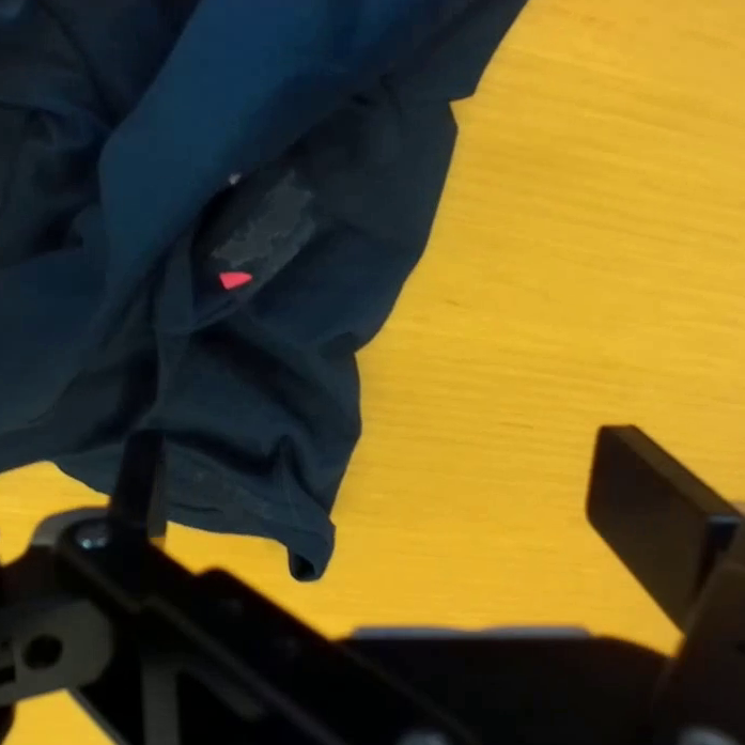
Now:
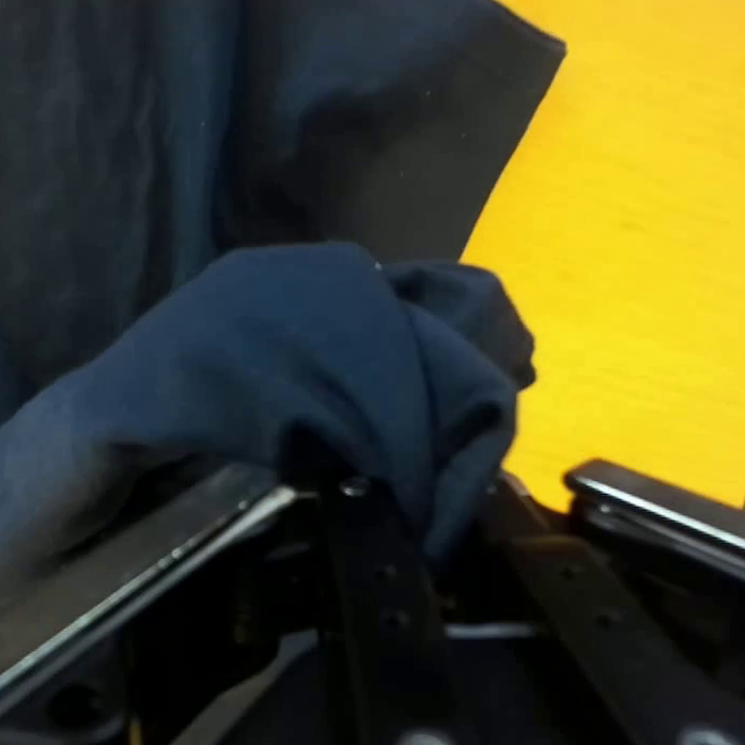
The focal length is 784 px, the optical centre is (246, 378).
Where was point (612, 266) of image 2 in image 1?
out of view
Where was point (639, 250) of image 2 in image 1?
out of view
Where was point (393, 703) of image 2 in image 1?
on the gripper
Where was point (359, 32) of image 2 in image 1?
out of view
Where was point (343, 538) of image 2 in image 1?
on the gripper
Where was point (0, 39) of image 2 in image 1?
out of view
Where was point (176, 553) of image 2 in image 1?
on the gripper
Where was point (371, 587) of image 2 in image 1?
on the gripper
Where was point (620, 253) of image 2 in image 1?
out of view
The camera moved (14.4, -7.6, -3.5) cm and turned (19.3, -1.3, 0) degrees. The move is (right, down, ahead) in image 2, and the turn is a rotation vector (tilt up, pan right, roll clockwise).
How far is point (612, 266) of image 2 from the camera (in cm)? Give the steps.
Match in image 1: out of view, so can't triangulate
Depth by eye ~ 34.5 cm
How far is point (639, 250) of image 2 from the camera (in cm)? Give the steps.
Match in image 1: out of view, so can't triangulate
Depth by eye ~ 34.5 cm
